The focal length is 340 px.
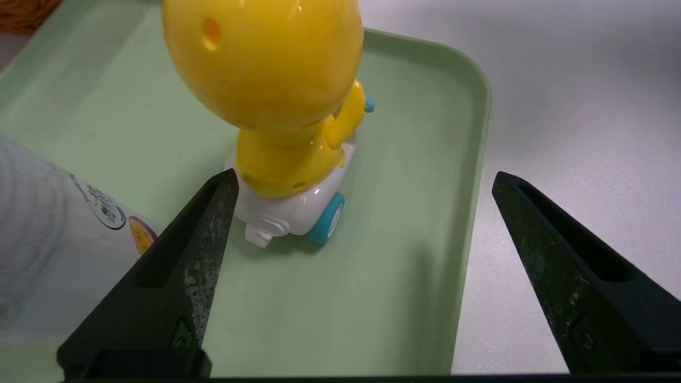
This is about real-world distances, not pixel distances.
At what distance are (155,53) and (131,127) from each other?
0.184ft

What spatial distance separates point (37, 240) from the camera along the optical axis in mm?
76

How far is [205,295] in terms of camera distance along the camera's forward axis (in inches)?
3.49

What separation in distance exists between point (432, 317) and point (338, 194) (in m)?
0.070

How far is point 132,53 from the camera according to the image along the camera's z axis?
0.708 feet

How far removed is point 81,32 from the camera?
0.718 ft

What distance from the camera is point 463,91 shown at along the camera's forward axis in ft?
0.666

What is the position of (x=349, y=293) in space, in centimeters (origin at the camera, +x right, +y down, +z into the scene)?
(0.4, 4.6, 15.9)

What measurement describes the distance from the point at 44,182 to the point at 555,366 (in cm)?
19.5

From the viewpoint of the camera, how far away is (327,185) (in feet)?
0.466

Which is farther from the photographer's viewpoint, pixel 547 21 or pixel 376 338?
pixel 547 21

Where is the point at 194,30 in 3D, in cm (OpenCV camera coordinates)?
(-3.0, -3.4, 7.0)

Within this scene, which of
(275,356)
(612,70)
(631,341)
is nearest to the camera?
(631,341)

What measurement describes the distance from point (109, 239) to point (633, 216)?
0.232 m

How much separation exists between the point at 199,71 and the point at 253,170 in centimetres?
5.9

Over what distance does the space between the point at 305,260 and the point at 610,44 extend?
0.778ft

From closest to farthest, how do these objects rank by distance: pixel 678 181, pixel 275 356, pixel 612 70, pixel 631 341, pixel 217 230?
pixel 631 341 < pixel 217 230 < pixel 275 356 < pixel 678 181 < pixel 612 70

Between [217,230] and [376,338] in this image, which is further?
[376,338]

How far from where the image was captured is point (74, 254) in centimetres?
8.7

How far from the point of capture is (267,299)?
0.517 ft

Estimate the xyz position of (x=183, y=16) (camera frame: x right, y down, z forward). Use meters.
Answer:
(-0.032, -0.036, 0.070)

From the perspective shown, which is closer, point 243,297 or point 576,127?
point 243,297

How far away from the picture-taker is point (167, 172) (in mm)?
183
